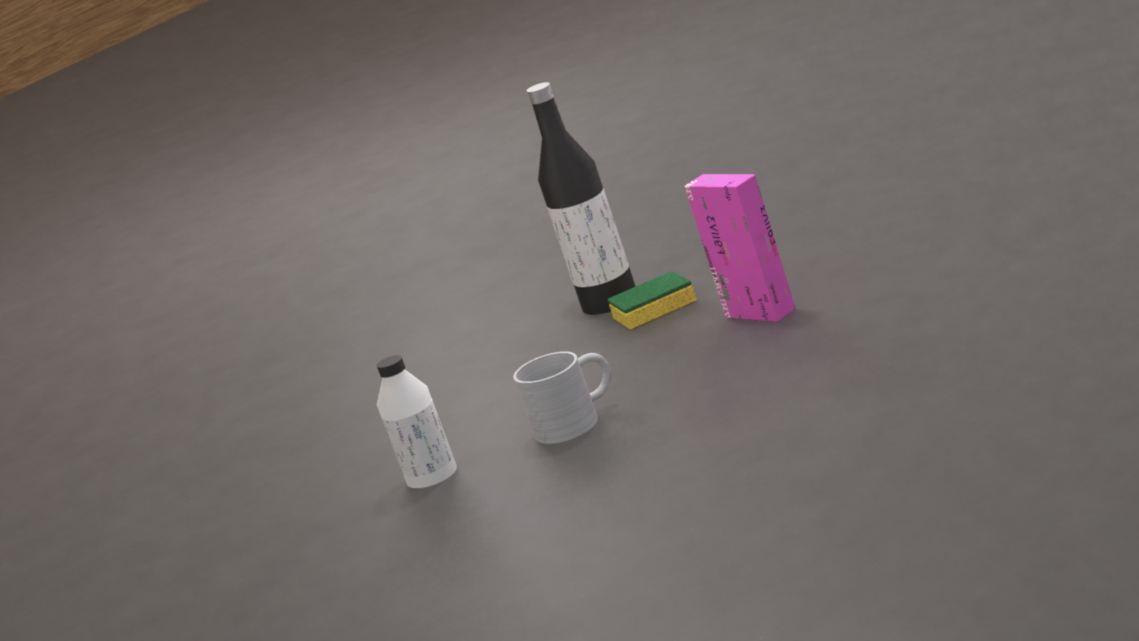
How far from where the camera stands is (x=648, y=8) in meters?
4.33

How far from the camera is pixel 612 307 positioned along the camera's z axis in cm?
278.0

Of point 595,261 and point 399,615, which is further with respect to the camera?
point 595,261

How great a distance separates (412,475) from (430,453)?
0.04m

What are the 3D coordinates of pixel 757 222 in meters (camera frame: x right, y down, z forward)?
(0.220, -0.115, 2.583)

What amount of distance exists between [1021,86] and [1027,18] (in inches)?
13.44

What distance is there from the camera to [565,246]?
2.81m

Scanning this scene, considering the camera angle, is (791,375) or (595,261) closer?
(791,375)

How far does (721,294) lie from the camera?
266.5 cm

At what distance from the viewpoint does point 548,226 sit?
10.627 ft

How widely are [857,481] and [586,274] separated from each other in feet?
2.40

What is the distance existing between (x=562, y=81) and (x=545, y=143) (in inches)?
49.34

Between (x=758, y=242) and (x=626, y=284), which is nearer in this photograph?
(x=758, y=242)

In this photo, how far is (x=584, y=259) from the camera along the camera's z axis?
280.3 centimetres

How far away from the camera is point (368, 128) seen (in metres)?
4.15

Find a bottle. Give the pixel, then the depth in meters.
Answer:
(578, 210), 2.778 meters

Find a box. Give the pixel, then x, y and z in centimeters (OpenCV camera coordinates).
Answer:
(740, 246), at (20.2, -8.7, 260.0)

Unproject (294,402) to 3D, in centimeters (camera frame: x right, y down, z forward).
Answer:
(-36.0, 10.7, 288.8)

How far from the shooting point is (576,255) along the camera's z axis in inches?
110.42
